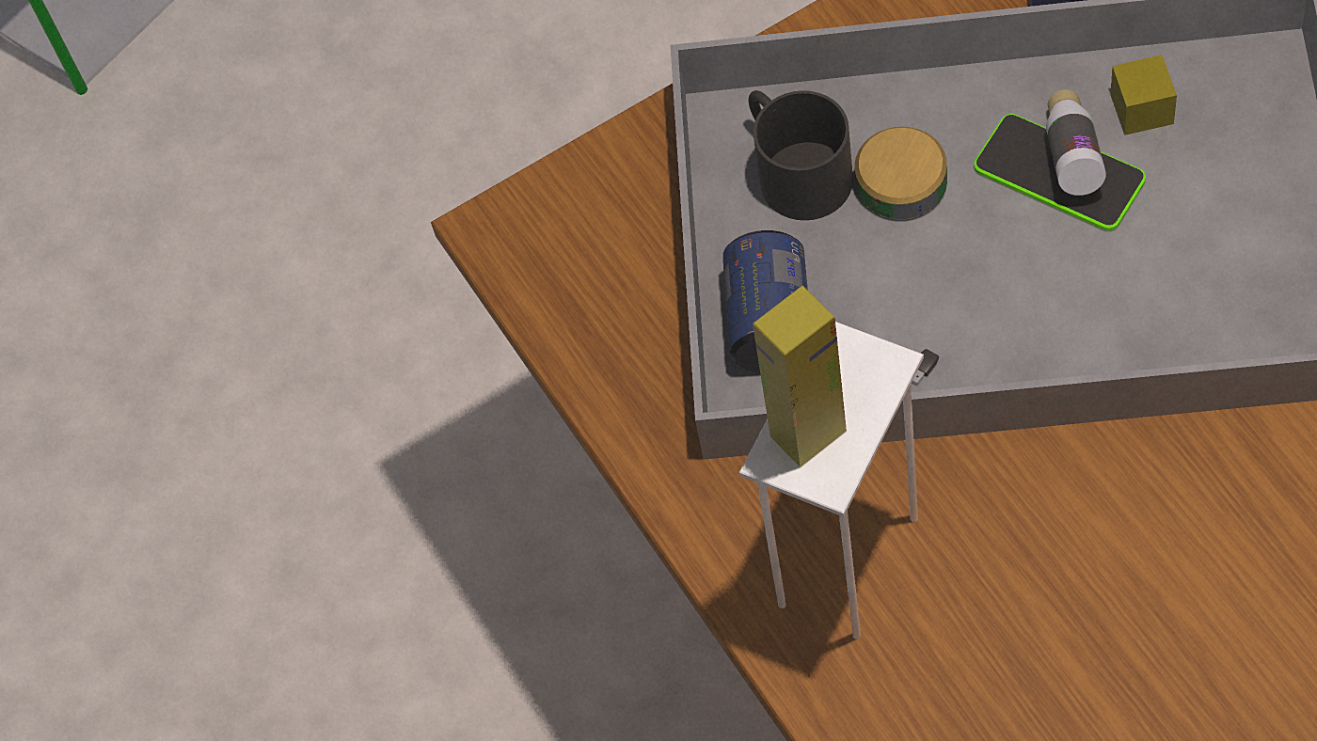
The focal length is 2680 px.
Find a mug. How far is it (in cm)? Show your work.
Pixel: (801, 153)
Endpoints: (795, 91), (813, 219)
Size in the image = sqrt((813 - 795)**2 + (219 - 91)**2) = 129 px
Physical size ~ 11.8 cm
Depth = focal length * physical size / size in the image = 2680 * 11.8 / 129 = 245.1 cm
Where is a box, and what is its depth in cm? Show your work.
Pixel: (801, 375)
Endpoints: (762, 382), (839, 370)
Size in the image = sqrt((839 - 762)**2 + (382 - 370)**2) = 78 px
Physical size ~ 5.8 cm
Depth = focal length * physical size / size in the image = 2680 * 5.8 / 78 = 199.3 cm
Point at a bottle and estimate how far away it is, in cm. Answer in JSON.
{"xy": [1073, 145], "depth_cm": 242.0}
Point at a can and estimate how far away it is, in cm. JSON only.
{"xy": [758, 285], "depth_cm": 237.6}
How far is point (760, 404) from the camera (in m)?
2.402
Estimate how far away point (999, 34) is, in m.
2.515
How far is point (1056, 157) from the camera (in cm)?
242.9
